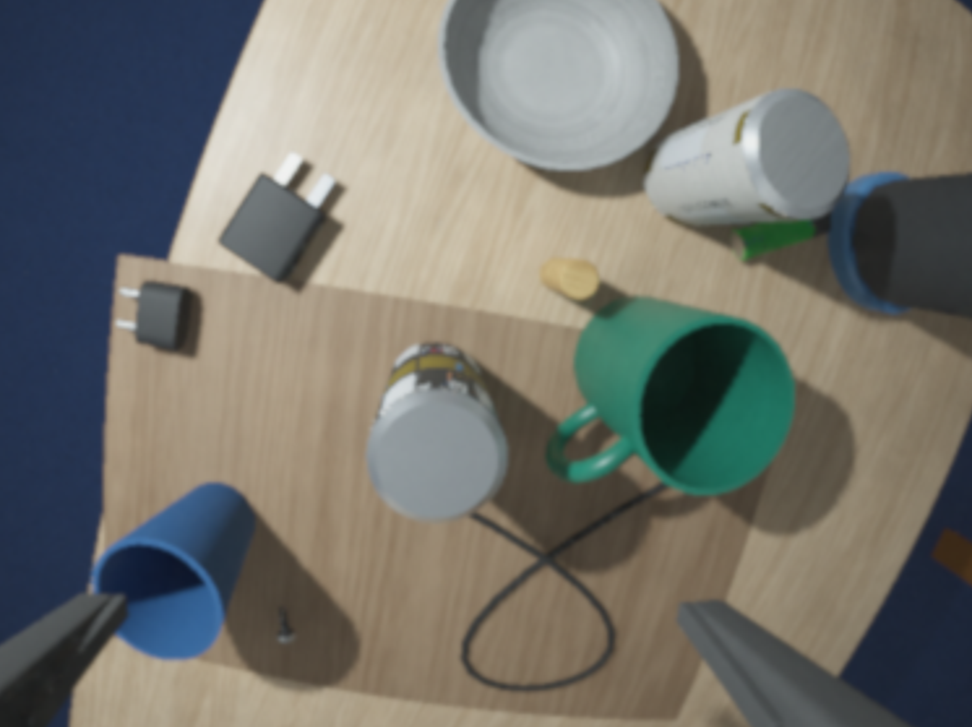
Q1. L/R offset to the bowl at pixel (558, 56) from the tips?
A1. right by 3.4 in

Q2. Is the mug at pixel (689, 397) located at the right of the gripper, in this picture? Return a boolean.
A2. true

Q3. how far from the charger at pixel (160, 313) are the gripper tips right now
A3. roughly 11.5 in

Q4. how far forward along the gripper's axis is the mug at pixel (689, 397) relative to the finger tips
A4. roughly 10.1 in

Q5. how much do we shift the wrist sideways to center the fingers on the plug at pixel (274, 222)
A5. left by 2.7 in

Q6. In the image from the wrist camera, what shift lines the gripper up on the can at pixel (751, 162)?
A6. right by 5.2 in and up by 3.9 in

Q7. Report fingertip-to-can at pixel (436, 436) range.
A7. roughly 5.5 in

